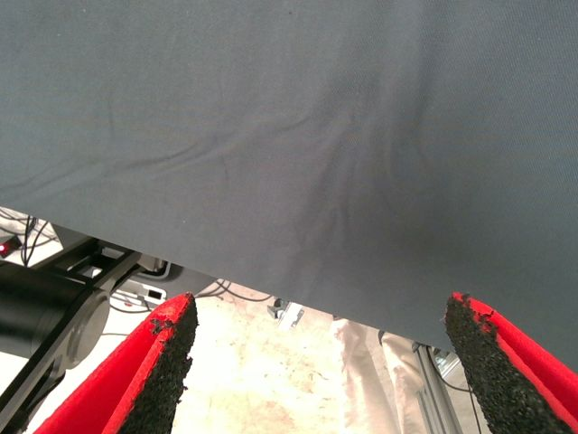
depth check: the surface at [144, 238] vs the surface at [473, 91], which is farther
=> The surface at [144, 238]
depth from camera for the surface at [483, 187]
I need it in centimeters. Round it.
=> 23 cm
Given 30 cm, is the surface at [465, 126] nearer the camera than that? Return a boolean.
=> True
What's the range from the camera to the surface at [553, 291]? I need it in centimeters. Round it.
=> 26 cm
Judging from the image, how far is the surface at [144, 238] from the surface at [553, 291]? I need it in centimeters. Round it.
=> 31 cm
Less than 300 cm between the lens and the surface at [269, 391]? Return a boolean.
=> True
